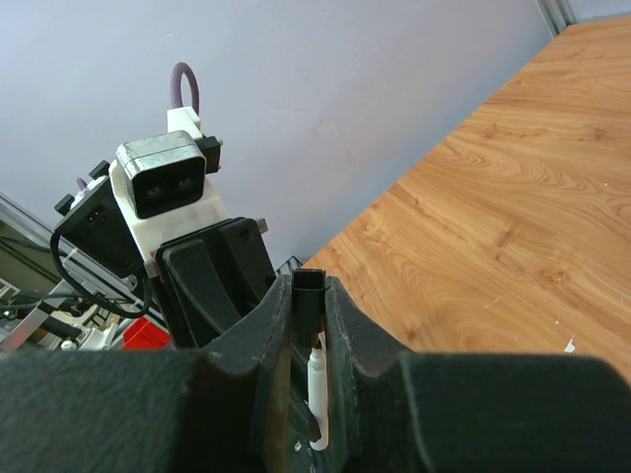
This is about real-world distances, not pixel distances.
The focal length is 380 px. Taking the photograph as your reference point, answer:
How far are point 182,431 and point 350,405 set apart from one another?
0.103 ft

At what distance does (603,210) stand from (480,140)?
288mm

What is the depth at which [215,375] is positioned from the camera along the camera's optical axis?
0.132 feet

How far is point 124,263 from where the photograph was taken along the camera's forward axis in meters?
0.278

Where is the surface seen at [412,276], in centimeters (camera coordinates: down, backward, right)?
(6.0, -54.5, 14.2)

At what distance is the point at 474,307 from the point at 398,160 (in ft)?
1.470

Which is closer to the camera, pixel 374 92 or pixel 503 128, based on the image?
pixel 503 128

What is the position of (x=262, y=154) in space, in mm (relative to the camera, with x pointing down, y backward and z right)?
(-157, -754, -98)

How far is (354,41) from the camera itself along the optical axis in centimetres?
71.0

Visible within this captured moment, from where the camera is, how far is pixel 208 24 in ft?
2.136

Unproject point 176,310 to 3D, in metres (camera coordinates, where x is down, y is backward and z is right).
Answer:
(0.046, -0.227, -0.081)

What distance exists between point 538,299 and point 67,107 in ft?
2.493

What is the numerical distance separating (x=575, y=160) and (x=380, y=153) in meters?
0.379

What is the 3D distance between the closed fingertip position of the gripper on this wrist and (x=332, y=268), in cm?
56.1

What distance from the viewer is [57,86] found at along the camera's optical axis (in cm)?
63.8

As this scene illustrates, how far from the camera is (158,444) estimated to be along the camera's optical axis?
29 mm

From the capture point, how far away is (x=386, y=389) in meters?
0.043

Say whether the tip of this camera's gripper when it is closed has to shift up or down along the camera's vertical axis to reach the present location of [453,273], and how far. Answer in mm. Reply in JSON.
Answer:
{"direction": "down", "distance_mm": 32}

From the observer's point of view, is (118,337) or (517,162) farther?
(118,337)

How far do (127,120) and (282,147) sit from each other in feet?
0.930

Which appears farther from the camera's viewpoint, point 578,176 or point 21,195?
point 21,195

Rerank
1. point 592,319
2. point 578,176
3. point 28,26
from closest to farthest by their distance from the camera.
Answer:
point 592,319
point 578,176
point 28,26

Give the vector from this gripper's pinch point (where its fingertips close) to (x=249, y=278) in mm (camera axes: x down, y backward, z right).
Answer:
(6, -72, -30)

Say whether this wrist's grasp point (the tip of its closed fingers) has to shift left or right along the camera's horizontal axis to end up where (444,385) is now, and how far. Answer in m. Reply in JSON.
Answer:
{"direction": "right", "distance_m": 0.018}

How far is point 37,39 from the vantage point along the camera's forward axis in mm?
610

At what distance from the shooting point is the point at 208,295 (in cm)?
20.7

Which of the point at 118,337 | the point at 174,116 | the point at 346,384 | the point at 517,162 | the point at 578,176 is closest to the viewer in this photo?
the point at 346,384
